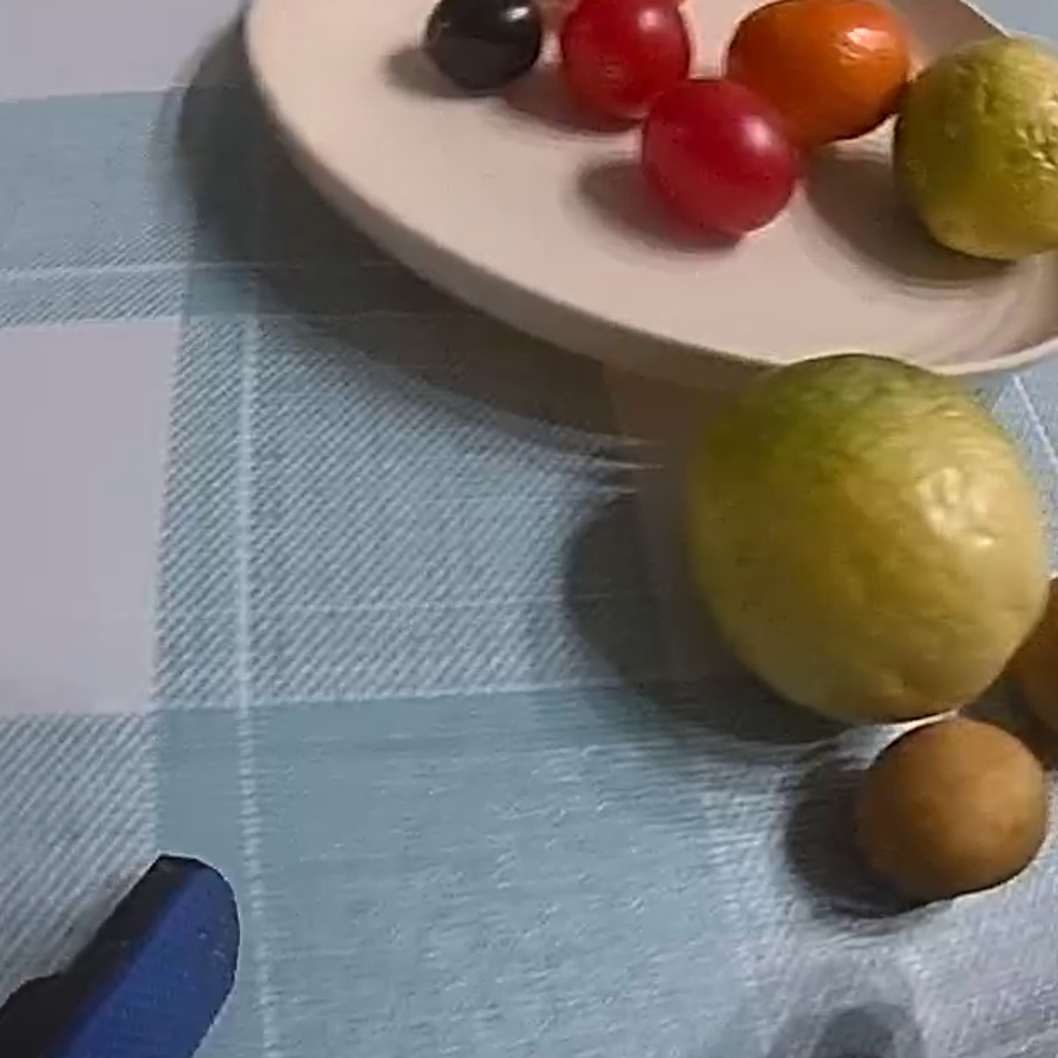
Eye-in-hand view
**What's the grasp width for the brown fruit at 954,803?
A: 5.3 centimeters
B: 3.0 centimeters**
B

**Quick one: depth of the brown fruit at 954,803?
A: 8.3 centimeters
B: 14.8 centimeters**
B

